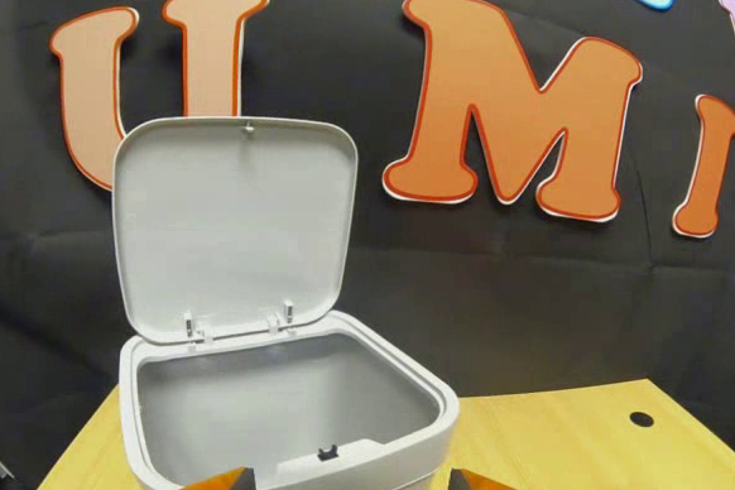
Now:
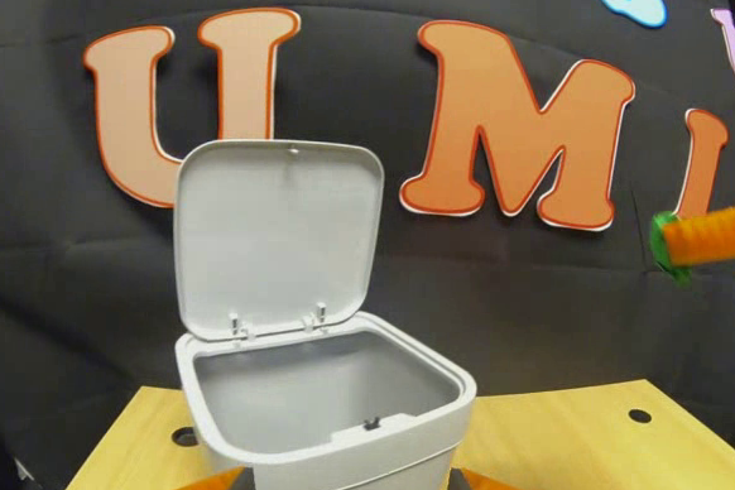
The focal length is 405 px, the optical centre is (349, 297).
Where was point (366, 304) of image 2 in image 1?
[341, 302]
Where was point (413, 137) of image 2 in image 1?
[398, 117]
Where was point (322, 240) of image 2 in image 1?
[287, 230]
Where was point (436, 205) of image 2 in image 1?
[423, 191]
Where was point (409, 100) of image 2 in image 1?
[394, 78]
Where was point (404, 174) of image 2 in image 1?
[387, 158]
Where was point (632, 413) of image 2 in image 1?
[633, 416]
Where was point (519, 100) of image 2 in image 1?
[516, 78]
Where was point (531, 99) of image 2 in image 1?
[529, 77]
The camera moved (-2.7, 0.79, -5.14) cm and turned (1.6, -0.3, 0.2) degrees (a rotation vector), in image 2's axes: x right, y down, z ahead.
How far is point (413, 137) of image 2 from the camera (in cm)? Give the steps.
In image 1: (398, 117)
Lens distortion: too large to triangulate
Depth by eye ≈ 50.8 cm
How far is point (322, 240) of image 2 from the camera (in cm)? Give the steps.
In image 1: (287, 230)
Lens distortion: too large to triangulate
Depth by eye ≈ 41.5 cm
